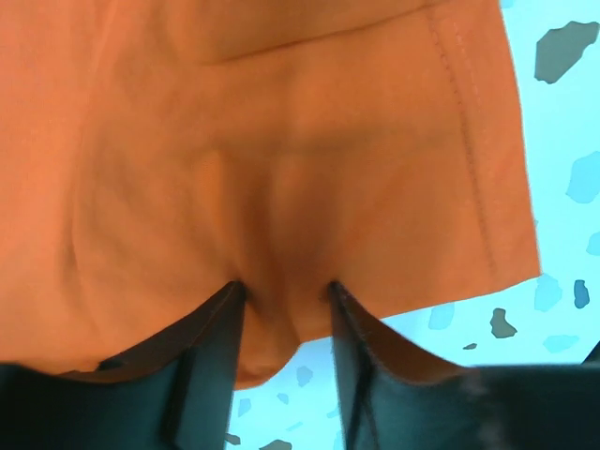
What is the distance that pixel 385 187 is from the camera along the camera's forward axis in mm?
130

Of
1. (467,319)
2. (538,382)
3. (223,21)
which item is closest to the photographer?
(538,382)

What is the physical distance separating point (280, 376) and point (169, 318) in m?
0.06

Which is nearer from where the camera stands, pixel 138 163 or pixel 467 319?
pixel 138 163

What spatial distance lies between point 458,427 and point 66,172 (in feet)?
0.46

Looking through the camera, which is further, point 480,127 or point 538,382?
point 480,127

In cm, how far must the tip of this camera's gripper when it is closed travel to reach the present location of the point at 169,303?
4.9

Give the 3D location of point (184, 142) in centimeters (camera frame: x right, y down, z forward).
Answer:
(-4.1, -2.9, 12.2)

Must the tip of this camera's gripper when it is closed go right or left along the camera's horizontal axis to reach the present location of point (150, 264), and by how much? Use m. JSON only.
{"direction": "left", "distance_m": 0.053}

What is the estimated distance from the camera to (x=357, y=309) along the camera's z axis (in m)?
0.11

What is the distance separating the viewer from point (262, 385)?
0.585 feet

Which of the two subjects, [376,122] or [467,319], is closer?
[376,122]

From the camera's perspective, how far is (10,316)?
15.6cm

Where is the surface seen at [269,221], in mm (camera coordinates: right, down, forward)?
(-14, -2, 135)

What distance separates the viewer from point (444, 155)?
12.4 centimetres

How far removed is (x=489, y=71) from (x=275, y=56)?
0.07 m

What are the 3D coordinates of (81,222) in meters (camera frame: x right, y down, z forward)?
(-0.084, -0.002, 0.135)

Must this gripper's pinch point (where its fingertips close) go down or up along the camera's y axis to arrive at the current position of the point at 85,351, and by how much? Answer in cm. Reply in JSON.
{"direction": "down", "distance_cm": 3.2}

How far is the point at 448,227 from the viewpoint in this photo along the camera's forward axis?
135 mm

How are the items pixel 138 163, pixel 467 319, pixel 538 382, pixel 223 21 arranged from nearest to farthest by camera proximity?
1. pixel 538 382
2. pixel 223 21
3. pixel 138 163
4. pixel 467 319

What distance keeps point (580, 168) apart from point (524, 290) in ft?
0.17

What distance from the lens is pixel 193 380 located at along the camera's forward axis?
7.5 cm

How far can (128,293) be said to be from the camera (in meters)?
0.15

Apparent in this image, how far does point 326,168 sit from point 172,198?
5.7 cm

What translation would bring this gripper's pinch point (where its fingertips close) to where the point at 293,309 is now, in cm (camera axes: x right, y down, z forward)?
(0.3, 0.9, 0.3)

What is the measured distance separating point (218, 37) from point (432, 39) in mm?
64

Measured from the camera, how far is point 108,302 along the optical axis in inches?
5.92
